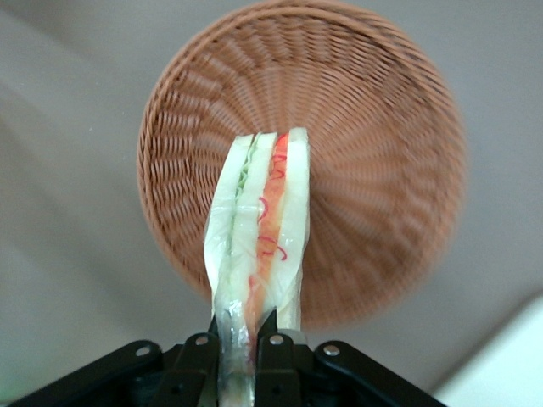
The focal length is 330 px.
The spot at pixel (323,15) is 56 mm above the tabletop.
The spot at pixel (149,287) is 0 mm above the tabletop.
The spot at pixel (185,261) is 46 mm above the tabletop.
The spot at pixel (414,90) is 48 mm above the tabletop.
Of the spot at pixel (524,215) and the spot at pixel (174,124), the spot at pixel (524,215) is lower.
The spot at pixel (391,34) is 57 mm above the tabletop.
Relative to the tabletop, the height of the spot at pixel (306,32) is 38 mm.
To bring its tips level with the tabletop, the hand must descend 198 mm.
